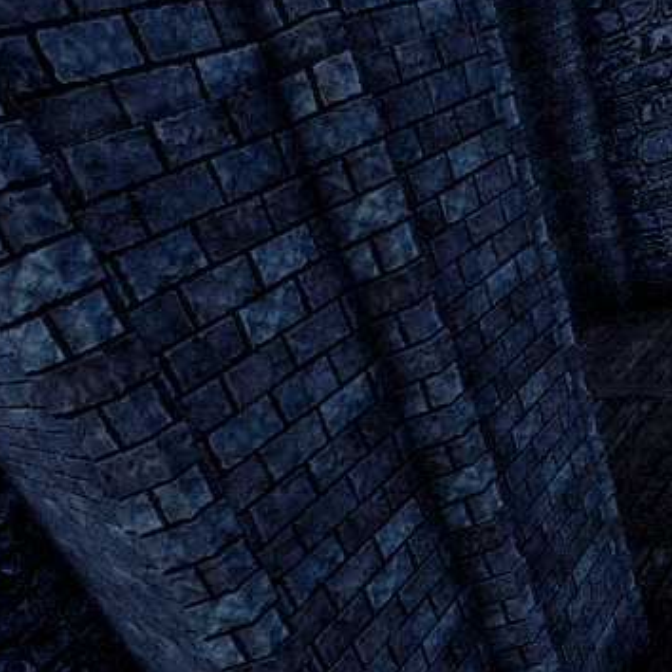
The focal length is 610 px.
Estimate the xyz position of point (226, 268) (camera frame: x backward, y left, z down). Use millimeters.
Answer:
(-2527, 449, -254)

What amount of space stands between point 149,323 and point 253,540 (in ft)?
3.26

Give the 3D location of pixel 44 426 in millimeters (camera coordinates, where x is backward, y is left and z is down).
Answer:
(-3956, 1961, 620)

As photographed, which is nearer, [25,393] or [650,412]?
[25,393]

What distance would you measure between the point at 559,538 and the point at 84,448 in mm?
3316

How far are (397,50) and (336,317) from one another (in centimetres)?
143

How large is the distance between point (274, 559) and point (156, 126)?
179 cm

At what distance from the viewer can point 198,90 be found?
2.54 meters

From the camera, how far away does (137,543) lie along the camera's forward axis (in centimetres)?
241

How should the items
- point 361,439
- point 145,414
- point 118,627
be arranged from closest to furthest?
point 145,414
point 361,439
point 118,627

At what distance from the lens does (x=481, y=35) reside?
3855 millimetres

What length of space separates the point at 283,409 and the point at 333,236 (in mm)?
853

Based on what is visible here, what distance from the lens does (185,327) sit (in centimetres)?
237

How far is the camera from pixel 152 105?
2.39 meters

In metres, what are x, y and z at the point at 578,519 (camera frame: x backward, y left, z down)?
(-4.35, -1.76, 1.36)

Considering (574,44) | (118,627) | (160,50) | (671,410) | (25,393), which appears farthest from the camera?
(574,44)

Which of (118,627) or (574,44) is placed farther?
(574,44)

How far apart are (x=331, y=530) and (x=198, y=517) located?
729 mm

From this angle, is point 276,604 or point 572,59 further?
point 572,59

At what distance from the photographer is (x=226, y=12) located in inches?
105

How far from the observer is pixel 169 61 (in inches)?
97.0

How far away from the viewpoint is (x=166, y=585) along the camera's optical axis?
244cm

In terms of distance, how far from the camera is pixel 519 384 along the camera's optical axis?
12.9 feet
